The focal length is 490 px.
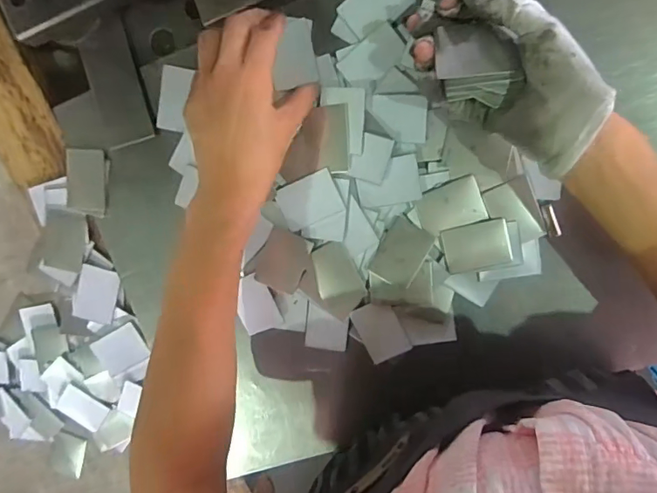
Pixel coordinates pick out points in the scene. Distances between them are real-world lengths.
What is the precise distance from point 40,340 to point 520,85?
492 mm

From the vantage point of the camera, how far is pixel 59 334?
49.9 cm

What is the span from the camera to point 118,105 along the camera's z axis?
0.405 metres

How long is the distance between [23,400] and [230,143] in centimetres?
38.7

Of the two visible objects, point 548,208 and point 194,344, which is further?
point 548,208

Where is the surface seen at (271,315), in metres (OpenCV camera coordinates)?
(-0.045, 0.056, 0.402)

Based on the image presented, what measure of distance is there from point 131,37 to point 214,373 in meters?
0.268

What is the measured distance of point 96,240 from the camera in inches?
17.02

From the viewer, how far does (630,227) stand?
27.9 cm

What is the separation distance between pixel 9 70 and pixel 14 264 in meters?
0.184

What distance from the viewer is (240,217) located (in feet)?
1.039

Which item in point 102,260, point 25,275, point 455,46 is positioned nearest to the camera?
point 455,46

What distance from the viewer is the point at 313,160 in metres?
0.374

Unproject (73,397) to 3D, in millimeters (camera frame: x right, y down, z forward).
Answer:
(-248, 148, 496)

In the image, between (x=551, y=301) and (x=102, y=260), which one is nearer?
(x=551, y=301)

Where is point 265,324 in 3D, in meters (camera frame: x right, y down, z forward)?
(-0.050, 0.064, 0.404)

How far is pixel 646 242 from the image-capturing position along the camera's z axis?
0.278 meters

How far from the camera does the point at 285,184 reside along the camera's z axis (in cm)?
38.0

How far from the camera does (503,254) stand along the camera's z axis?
361 millimetres

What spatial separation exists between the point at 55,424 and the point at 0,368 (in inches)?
3.11

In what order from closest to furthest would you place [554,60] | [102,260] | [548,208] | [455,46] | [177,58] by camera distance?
[554,60], [455,46], [548,208], [177,58], [102,260]

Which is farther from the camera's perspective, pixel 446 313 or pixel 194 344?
pixel 446 313

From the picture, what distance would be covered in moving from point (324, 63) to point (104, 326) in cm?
28.9
